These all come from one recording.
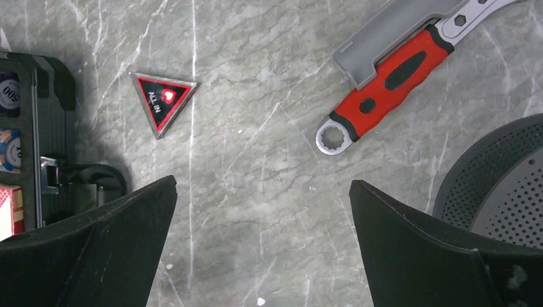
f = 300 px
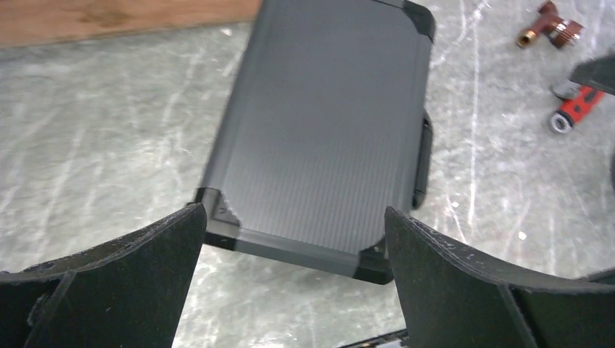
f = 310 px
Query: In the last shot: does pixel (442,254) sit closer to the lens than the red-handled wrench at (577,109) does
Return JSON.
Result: {"answer": true}
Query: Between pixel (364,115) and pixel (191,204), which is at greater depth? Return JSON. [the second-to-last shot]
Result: {"answer": "pixel (191,204)"}
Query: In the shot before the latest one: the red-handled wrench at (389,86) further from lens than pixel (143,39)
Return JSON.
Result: {"answer": false}
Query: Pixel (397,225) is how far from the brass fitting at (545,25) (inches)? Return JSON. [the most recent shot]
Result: {"answer_in": 23.0}
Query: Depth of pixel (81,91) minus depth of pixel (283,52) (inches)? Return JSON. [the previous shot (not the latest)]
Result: {"answer_in": 1.6}
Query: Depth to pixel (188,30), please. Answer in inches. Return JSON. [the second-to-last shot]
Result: {"answer_in": 11.0}
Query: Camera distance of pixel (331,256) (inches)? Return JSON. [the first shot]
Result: {"answer_in": 11.7}
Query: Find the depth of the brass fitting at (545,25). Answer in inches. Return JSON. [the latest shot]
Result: {"answer_in": 20.0}
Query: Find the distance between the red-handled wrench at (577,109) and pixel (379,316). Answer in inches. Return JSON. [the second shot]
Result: {"answer_in": 17.5}
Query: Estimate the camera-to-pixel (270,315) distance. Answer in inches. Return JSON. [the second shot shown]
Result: {"answer_in": 14.2}
